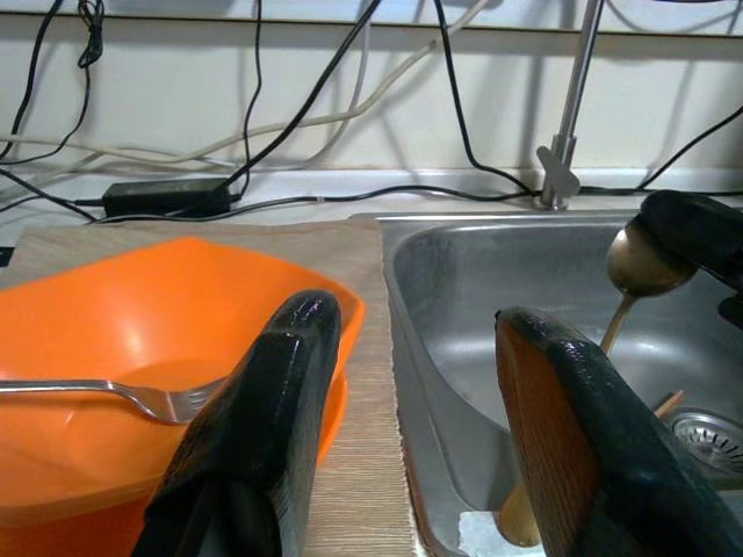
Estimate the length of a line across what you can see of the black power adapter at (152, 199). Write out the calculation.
Actual size ≈ 13.6 cm
Opposite edges: (102, 202), (230, 196)
Apparent size = sqrt((230 - 102)^2 + (202 - 196)^2) = 128 px
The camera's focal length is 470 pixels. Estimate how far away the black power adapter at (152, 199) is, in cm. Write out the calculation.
Depth = focal length * actual size / apparent size = 470 * 13.6 / 128 = 49.9 cm
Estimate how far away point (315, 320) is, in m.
0.086
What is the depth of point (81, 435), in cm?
22.5
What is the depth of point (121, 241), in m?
0.449
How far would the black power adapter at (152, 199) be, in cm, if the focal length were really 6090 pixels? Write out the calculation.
Depth = focal length * actual size / apparent size = 6090 * 13.6 / 128 = 647.1 cm
